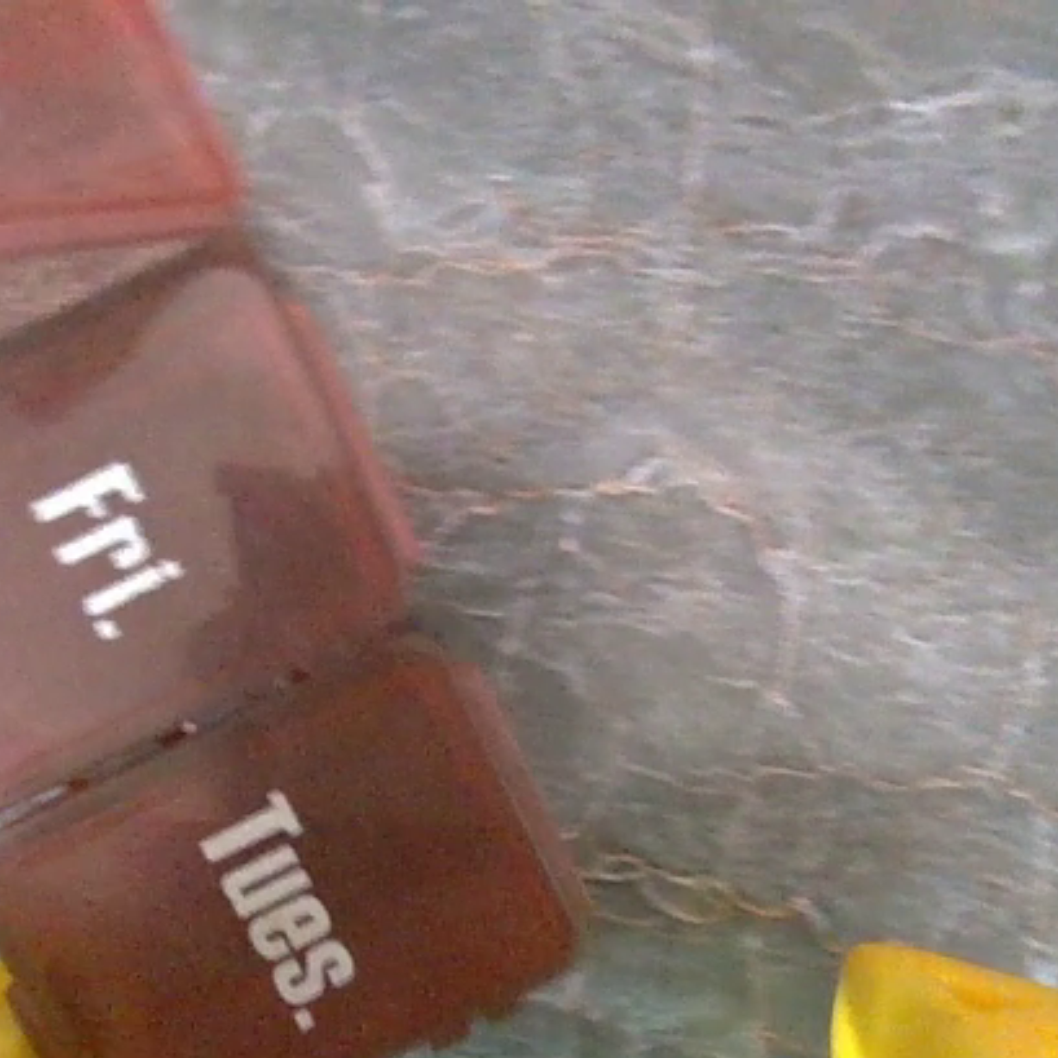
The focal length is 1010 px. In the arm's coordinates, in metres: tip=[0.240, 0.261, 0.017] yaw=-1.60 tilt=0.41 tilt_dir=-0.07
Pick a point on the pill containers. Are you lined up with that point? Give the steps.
Pill containers: at (89, 557)
Spot straight below the gripper: (489, 980)
Gap right in the image ~ -0.027 m
Gap up in the image ~ 0.040 m
Image right, in the arm's axes = (cos(yaw), sin(yaw)) = (cos(-1.60), sin(-1.60)) = (-0.029, -1.000)
Image up, in the arm's axes = (-sin(yaw), cos(yaw)) = (1.000, -0.029)
Move = gap right * image right + gap up * image up = -0.027 * (-0.029, -1.000) + 0.040 * (1.000, -0.029) = (0.041, 0.026) m
Goal = tip + move = (0.240, 0.261) + (0.041, 0.026) = (0.281, 0.287) m
Distance to move = sqrt(0.041**2 + 0.026**2) = 0.049 m
Lined up (within 0.02 m)? 0.049 >= 0.02, so no
